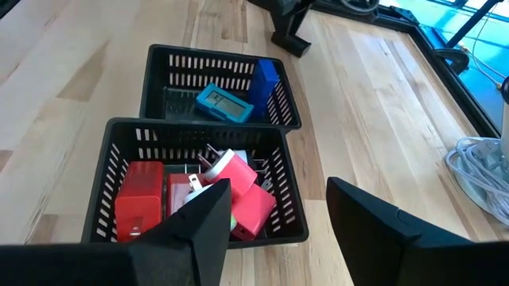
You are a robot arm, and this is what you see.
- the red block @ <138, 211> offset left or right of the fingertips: left 9 cm
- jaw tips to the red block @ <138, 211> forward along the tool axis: 5 cm
